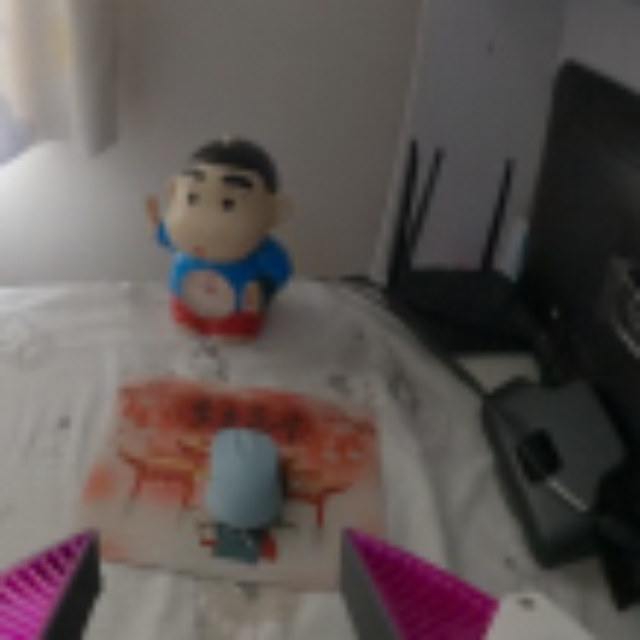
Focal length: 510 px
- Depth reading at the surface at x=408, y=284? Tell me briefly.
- Its depth is about 67.6 cm.
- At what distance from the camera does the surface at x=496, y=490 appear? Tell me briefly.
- Depth: 48.5 cm.
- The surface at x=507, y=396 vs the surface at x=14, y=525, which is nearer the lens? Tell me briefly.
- It's the surface at x=14, y=525.
